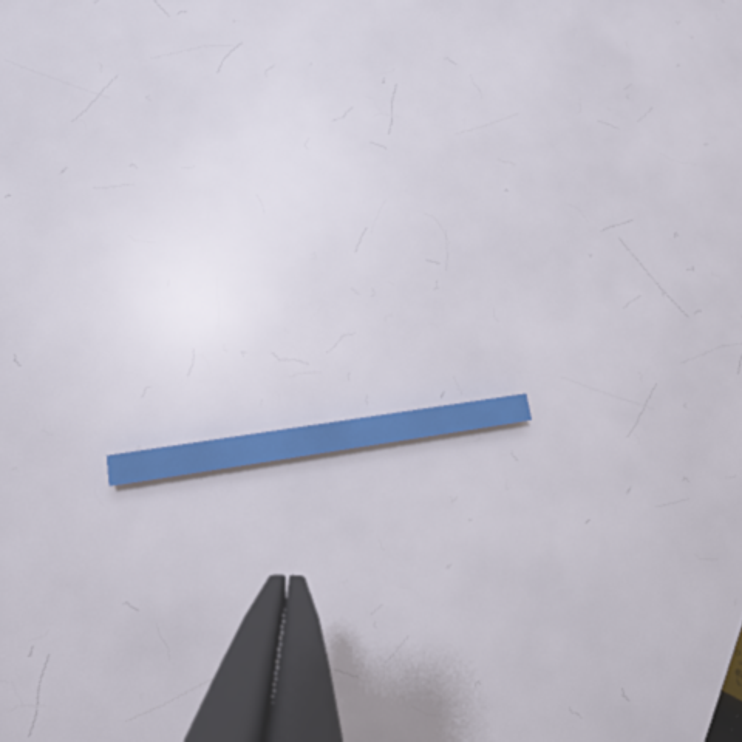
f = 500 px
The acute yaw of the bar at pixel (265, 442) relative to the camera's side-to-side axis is 9°.
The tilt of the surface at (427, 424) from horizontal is 0°.
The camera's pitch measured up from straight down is 14°.
